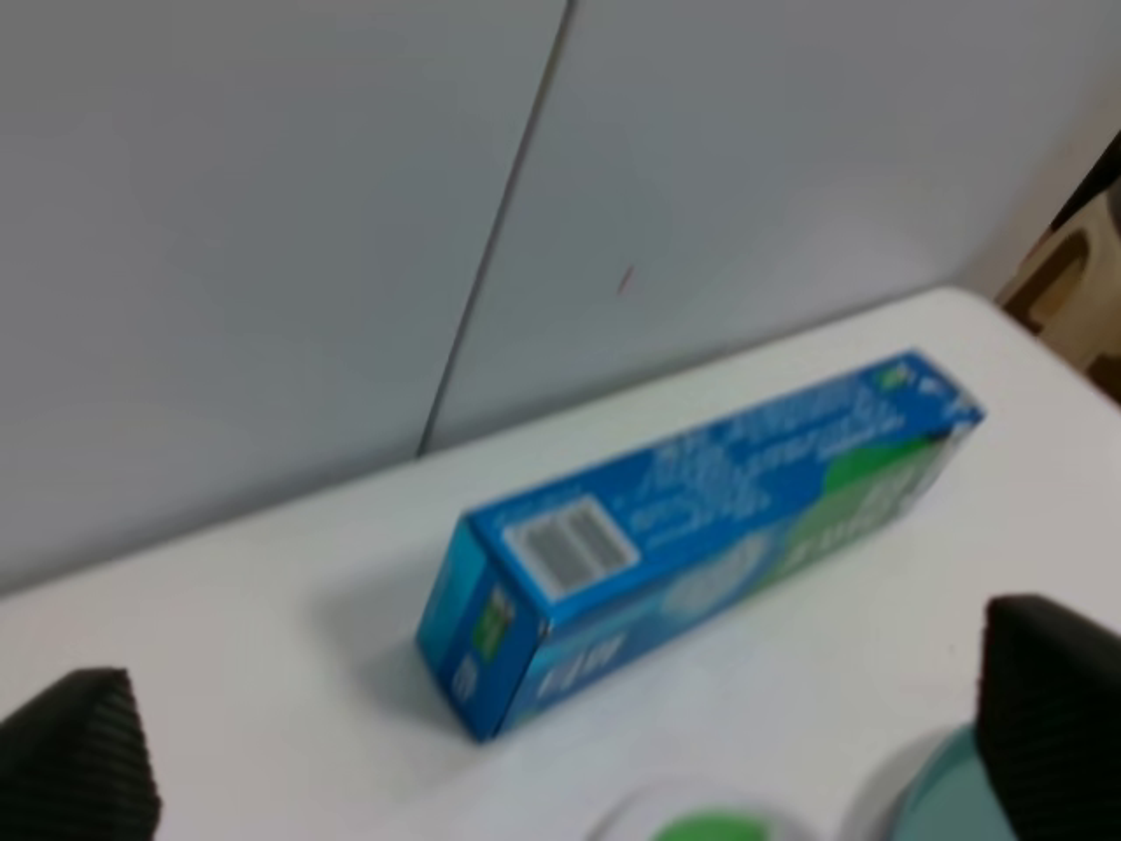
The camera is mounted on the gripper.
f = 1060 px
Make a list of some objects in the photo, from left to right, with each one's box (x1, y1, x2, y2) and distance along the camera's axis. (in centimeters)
- blue toothpaste box: [417, 352, 983, 739]; 26.7 cm
- wooden chair: [998, 182, 1121, 399]; 126.8 cm

